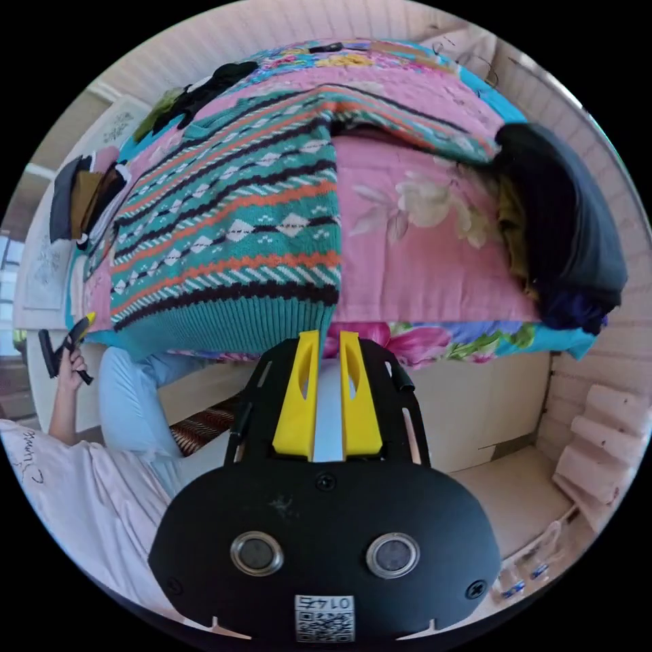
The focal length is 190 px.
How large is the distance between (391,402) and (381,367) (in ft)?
0.065

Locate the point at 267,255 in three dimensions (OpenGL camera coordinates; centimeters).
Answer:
(-7.1, 9.2, -21.1)

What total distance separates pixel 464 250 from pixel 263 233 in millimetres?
255

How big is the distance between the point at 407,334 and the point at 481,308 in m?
0.108

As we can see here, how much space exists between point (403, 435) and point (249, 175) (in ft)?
1.123

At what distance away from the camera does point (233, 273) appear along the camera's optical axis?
0.215m

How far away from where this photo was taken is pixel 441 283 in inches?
7.97

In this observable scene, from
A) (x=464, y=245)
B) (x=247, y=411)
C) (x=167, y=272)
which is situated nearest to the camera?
(x=247, y=411)

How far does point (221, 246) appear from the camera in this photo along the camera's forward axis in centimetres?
21.9

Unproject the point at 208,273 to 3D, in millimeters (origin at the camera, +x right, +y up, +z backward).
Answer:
(-160, 80, -220)

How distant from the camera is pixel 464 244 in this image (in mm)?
189

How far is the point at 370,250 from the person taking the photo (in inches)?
8.36

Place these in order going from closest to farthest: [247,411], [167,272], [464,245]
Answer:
1. [247,411]
2. [464,245]
3. [167,272]

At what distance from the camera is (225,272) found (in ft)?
0.709

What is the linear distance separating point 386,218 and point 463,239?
104mm

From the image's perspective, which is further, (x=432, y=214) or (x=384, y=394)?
(x=432, y=214)

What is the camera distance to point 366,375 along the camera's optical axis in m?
0.086

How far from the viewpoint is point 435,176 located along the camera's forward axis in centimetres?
19.0

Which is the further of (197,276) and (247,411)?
(197,276)

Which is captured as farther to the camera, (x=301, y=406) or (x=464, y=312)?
(x=464, y=312)

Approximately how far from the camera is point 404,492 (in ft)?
0.129

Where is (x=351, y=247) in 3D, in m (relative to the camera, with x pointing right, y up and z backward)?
(0.029, 0.102, -0.213)

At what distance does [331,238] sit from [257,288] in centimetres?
10.4
